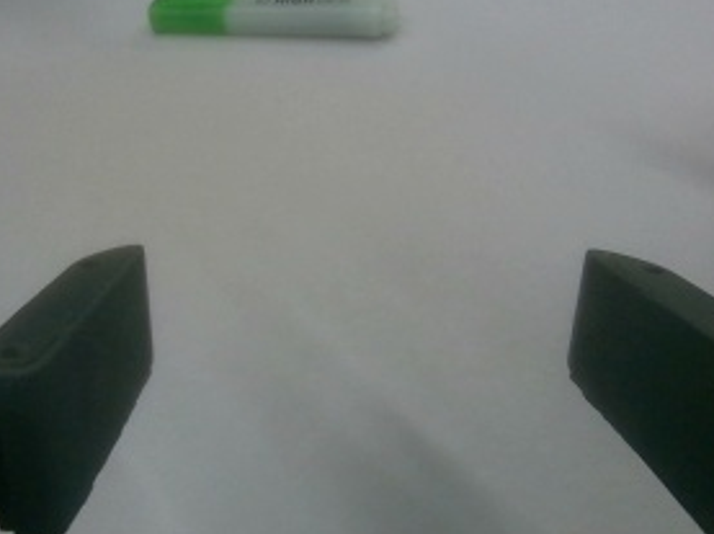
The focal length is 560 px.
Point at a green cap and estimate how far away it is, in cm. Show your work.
Position in the image: (186, 9)
Opposite edges: (150, 10), (222, 10)
Span in pixels = 222 − 150 = 72 px
Actual span ≈ 3.6 cm
Distance = focal length × actual span ÷ span in pixels = 560 × 3.6 ÷ 72 = 28.0 cm
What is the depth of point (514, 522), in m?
0.130
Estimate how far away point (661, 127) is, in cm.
21.7
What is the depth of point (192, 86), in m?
0.247
